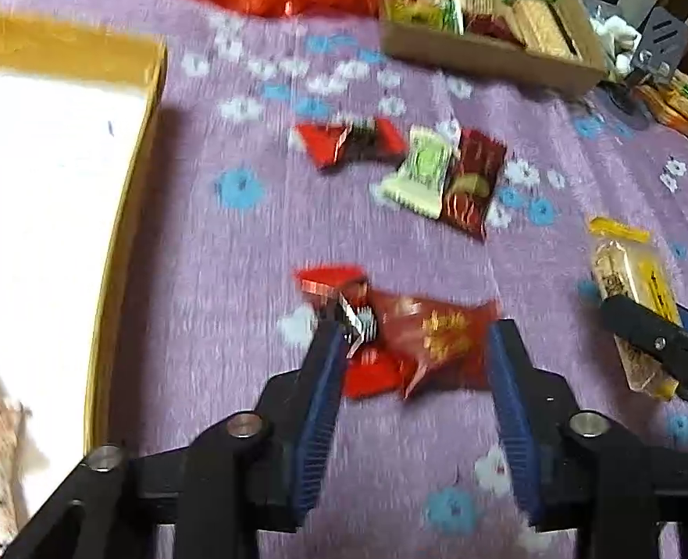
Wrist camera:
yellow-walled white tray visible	yes
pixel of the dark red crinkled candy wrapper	x=431, y=335
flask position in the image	no flask in view
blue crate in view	no
